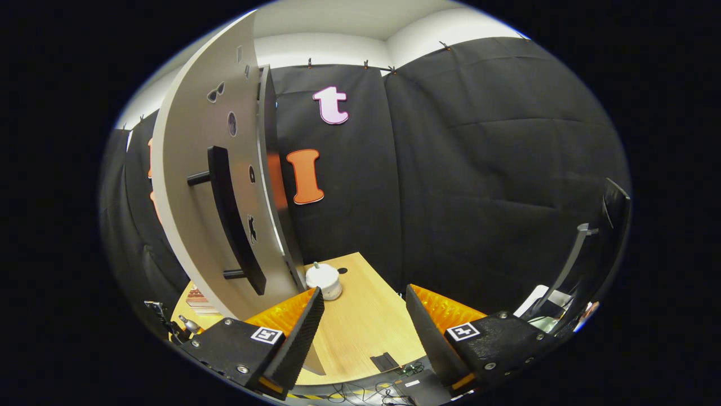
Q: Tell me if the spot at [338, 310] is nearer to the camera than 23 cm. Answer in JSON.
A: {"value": true}
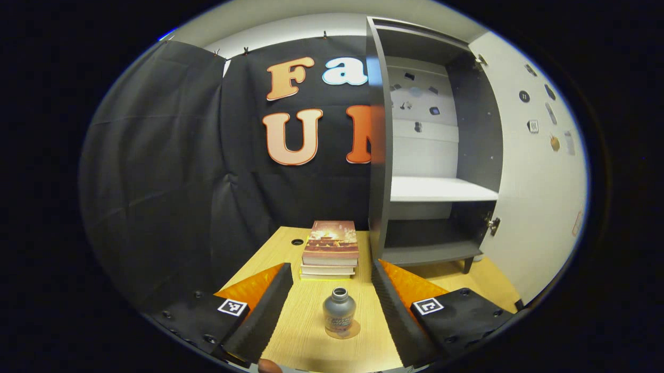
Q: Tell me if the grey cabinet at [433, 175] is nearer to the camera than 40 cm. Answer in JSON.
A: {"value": false}
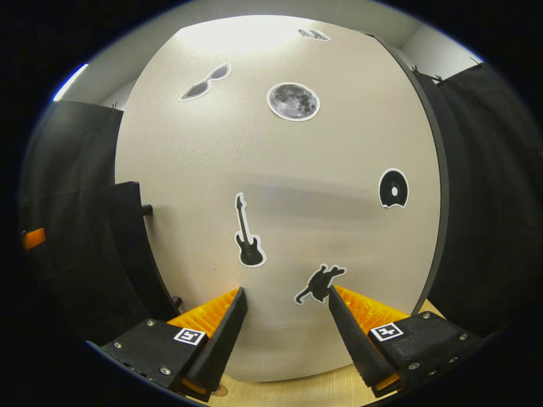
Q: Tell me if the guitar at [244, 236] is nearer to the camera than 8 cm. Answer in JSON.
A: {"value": false}
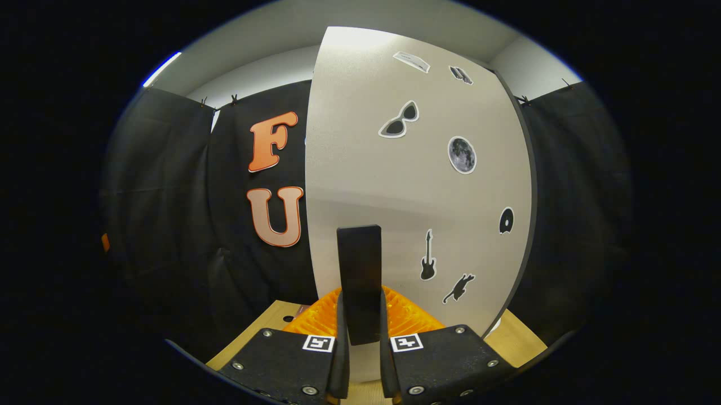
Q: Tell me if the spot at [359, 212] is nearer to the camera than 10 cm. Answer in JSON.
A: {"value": false}
